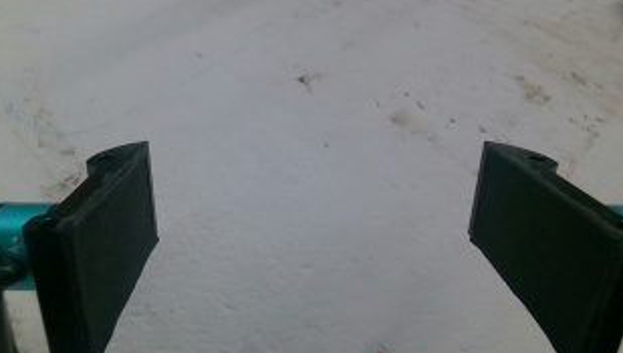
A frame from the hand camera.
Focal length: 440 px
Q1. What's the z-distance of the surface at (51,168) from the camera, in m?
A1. 0.172 m, roughly.

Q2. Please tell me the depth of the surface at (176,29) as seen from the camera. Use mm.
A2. Approximately 238 mm.

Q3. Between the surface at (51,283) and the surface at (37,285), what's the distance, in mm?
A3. About 3 mm.

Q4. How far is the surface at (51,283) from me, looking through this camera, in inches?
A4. Roughly 2.6 in from the viewpoint.

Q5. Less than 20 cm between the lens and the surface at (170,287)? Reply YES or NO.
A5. YES

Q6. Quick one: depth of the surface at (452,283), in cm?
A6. 16.0 cm.

